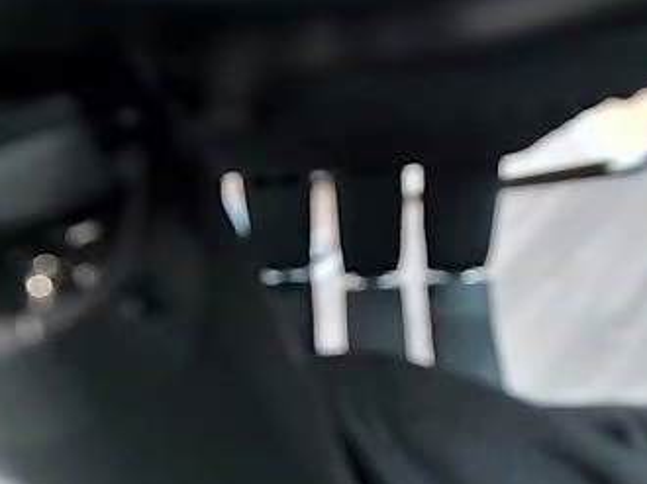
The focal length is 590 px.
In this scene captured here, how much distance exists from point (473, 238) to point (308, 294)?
0.038 m

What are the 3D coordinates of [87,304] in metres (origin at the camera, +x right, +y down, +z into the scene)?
(-0.025, 0.007, 0.064)

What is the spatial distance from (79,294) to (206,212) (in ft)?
0.054

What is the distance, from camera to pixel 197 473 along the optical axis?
3.00 inches

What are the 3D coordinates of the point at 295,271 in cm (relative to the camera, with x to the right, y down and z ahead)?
(-0.6, 0.7, 13.0)

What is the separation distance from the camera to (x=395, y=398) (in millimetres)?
115

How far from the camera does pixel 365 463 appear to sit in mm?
106

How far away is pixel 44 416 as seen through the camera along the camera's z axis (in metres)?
0.068

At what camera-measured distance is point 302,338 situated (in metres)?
0.128

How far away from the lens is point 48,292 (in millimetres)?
66

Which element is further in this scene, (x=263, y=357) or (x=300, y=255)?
(x=300, y=255)

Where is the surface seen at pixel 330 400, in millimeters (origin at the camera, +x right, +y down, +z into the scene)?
(1, 30, 108)

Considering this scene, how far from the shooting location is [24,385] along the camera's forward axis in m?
0.066

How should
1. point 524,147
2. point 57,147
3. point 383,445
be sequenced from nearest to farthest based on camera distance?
1. point 57,147
2. point 524,147
3. point 383,445

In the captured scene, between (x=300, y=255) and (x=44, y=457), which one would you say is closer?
(x=44, y=457)

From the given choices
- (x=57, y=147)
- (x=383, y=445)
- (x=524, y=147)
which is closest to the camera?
(x=57, y=147)

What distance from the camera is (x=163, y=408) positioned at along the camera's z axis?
7.1 centimetres

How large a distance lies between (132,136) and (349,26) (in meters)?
0.026

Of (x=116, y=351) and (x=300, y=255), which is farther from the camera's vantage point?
(x=300, y=255)

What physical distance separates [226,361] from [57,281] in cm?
2.1

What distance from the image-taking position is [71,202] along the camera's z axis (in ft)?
0.221

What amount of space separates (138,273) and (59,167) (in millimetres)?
14

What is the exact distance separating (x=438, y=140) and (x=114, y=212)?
0.044m
